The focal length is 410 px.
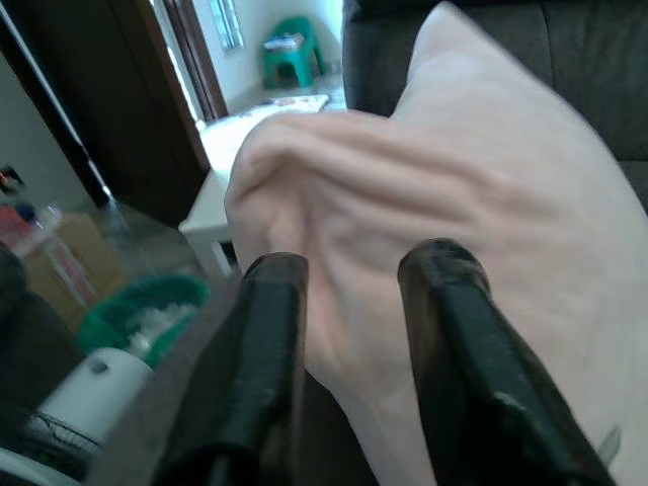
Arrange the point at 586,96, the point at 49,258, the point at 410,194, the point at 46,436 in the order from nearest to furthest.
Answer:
1. the point at 410,194
2. the point at 46,436
3. the point at 586,96
4. the point at 49,258

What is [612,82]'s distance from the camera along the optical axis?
1.649 ft

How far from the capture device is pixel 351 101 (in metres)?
0.639

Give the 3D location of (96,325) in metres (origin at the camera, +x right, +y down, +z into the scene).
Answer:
(-0.512, 0.192, 0.888)

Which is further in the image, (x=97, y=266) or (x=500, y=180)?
(x=97, y=266)

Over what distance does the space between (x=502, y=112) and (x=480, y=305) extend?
7.45 inches

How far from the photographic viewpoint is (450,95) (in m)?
0.250

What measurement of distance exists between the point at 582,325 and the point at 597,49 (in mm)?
488

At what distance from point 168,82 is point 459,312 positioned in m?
1.163

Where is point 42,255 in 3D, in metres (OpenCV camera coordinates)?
(-0.618, 0.039, 0.869)

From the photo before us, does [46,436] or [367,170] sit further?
[46,436]

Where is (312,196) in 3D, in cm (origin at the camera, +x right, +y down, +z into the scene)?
(-0.7, -1.6, 15.8)

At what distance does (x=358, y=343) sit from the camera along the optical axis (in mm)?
158

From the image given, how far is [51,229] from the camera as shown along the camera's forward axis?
908 millimetres

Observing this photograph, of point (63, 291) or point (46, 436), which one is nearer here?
point (46, 436)

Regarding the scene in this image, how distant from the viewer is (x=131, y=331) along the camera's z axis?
94.7 centimetres

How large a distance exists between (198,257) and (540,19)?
838 millimetres

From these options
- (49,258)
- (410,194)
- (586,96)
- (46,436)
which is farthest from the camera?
(49,258)

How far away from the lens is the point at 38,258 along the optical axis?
864 mm

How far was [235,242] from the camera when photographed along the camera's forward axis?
166 mm

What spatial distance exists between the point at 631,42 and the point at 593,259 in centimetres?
47.3

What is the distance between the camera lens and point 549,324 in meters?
0.153

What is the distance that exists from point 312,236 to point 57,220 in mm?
997
